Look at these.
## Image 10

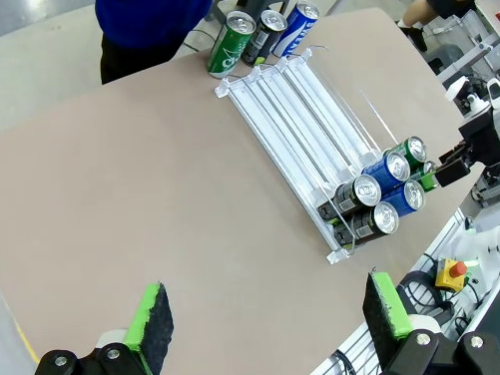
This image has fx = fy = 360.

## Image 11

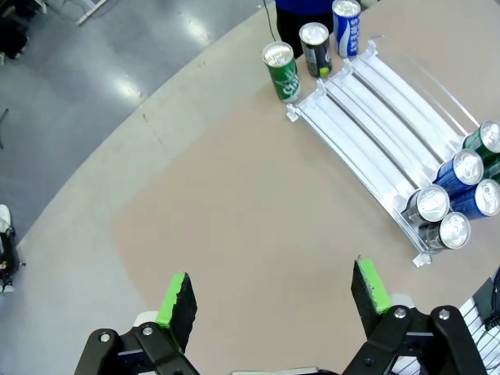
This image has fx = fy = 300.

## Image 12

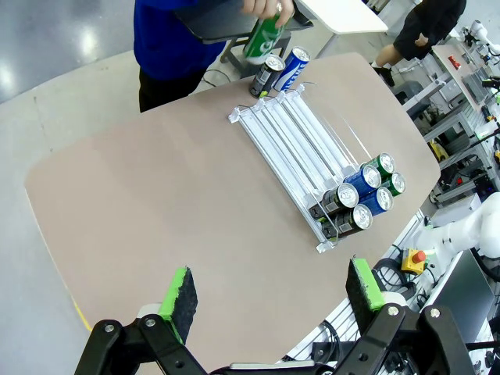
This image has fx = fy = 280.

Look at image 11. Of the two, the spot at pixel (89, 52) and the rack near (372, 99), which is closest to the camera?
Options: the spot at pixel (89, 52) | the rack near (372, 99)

the rack near (372, 99)

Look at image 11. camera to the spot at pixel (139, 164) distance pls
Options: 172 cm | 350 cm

172 cm

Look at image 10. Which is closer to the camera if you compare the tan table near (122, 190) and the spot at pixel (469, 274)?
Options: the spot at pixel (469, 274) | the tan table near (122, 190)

the tan table near (122, 190)

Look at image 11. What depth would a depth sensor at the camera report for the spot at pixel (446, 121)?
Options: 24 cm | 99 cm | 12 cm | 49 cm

49 cm

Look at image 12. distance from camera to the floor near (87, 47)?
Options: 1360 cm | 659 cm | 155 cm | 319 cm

155 cm

